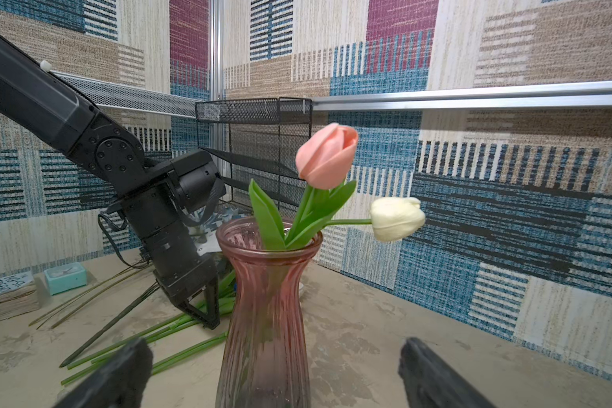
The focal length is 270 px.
<question>Measure the width of the pink tulip from the image. (in inches) Tell me briefly.</question>
<answer>Maybe 1.3in.</answer>
<question>distance the pink tulip seen at 324,156 and the vase seen at 264,384
(in inches) Tell me briefly.</question>
<answer>I'd say 8.2in.</answer>
<question>Depth estimate for the pink tulip, please. (in inches) Tell me briefly.</question>
<answer>About 6.4in.</answer>
